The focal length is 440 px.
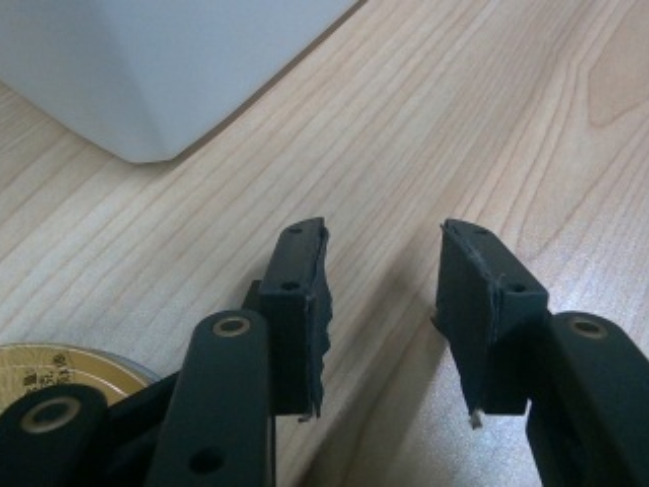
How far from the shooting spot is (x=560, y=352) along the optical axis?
61mm

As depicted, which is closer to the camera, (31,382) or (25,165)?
(31,382)

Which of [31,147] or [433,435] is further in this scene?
[31,147]

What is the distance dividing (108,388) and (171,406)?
1.12 inches

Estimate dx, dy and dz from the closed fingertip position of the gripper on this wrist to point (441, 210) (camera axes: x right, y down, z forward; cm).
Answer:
(1.8, -1.7, 0.9)

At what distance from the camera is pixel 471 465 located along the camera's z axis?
0.095 meters

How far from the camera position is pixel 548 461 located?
0.063 m

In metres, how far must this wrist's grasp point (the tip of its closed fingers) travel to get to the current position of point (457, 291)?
0.032

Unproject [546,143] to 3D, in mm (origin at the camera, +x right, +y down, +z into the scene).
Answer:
(70, -31, 134)

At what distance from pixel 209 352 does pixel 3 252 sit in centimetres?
8.1

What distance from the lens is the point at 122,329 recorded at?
0.346 feet

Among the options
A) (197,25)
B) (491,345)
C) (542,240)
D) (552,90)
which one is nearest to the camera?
(491,345)

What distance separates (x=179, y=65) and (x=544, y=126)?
11.0 cm

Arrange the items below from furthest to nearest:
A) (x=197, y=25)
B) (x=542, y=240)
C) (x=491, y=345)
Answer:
1. (x=542, y=240)
2. (x=197, y=25)
3. (x=491, y=345)

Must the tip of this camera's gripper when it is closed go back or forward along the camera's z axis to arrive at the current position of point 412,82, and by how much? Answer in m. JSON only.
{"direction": "forward", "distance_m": 0.030}

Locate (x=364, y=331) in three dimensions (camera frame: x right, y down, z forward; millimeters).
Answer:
(10, 21, 107)

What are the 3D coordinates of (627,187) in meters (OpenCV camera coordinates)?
(0.092, -0.017, 0.128)

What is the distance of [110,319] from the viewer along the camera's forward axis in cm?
10.6

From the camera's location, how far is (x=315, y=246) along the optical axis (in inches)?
3.36

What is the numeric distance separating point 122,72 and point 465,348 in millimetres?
84

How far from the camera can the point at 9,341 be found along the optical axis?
0.103 metres

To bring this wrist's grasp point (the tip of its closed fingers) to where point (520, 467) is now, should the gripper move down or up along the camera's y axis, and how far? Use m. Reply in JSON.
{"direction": "down", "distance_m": 0.042}

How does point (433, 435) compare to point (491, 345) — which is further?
point (433, 435)

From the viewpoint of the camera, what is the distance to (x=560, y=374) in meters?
0.060

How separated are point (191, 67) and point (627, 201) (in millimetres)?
126

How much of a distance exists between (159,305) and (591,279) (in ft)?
0.368

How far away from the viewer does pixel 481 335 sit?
0.238 feet
